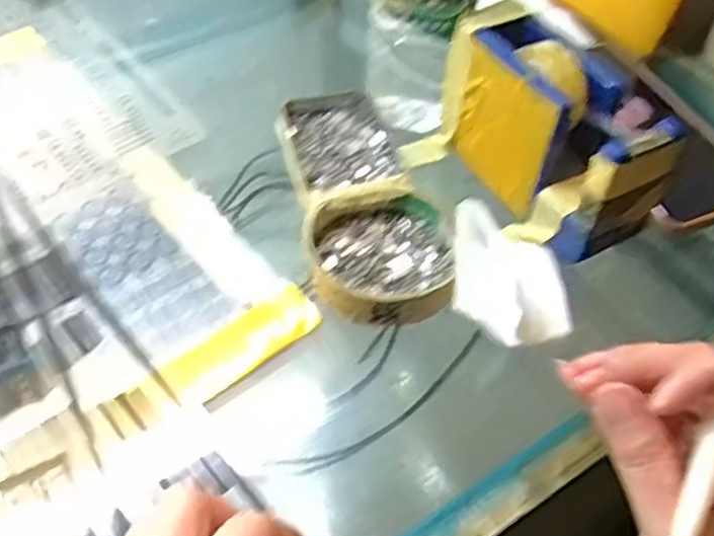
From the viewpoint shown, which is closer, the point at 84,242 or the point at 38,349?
the point at 38,349

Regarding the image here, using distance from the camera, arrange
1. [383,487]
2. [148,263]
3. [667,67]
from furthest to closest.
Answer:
[383,487], [667,67], [148,263]

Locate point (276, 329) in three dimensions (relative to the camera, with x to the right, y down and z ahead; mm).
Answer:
(-40, 31, 364)

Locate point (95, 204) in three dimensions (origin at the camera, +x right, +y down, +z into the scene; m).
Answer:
(-0.148, -0.036, 0.418)

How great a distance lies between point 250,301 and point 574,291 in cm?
42.4

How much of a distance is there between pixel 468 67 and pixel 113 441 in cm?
27.0

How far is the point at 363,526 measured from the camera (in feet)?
2.228

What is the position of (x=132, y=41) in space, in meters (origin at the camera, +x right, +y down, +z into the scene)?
(-0.223, -0.224, 0.741)

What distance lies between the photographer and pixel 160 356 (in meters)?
0.349

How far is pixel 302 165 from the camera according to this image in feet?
1.437

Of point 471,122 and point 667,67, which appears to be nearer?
point 471,122

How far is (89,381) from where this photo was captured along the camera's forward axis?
340 mm

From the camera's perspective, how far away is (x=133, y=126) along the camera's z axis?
46.4 centimetres

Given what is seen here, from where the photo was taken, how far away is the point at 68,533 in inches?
11.54

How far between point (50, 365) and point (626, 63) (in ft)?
1.377

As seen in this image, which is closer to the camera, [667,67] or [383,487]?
[667,67]

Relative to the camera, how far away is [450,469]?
0.680 metres

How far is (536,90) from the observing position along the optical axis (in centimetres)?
37.6

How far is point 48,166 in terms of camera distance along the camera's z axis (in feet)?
1.431

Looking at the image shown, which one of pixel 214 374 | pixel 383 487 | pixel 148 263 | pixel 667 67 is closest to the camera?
pixel 214 374

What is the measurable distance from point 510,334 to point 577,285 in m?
0.368

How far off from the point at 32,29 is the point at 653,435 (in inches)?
19.28

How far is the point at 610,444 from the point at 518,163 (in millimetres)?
187
